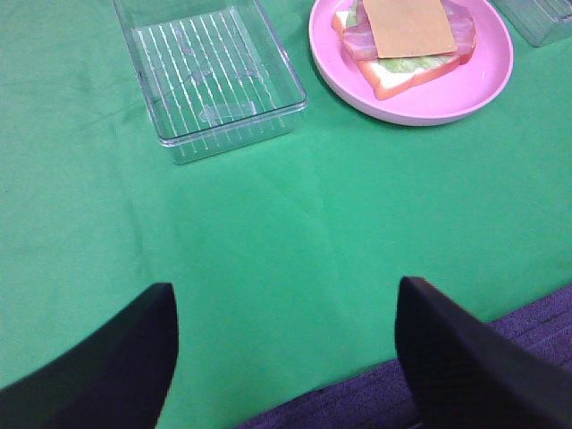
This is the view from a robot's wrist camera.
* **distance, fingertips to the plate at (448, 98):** 15.6 inches
